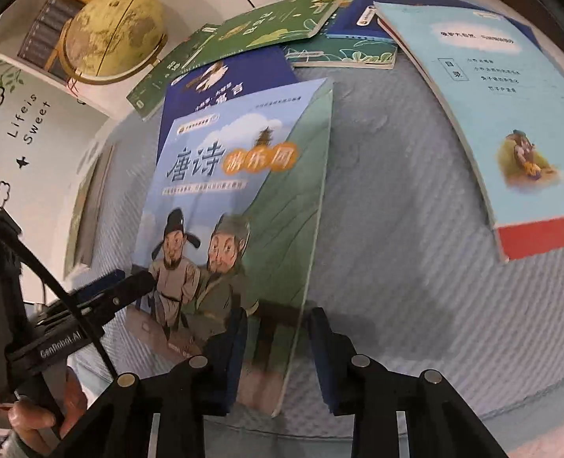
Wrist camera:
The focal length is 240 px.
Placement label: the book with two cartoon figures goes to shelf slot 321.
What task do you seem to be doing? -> I seem to be picking up or arranging books.
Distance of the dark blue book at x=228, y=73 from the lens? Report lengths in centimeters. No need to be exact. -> 22 cm
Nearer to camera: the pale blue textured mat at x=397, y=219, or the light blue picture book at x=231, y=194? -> the pale blue textured mat
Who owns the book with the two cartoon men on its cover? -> I can't tell who owns it from the photo.
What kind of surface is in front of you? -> A grey-blue textured mat or cloth
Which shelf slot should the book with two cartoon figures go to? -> Slot 321
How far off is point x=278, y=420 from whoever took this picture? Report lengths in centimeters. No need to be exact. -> 11 cm
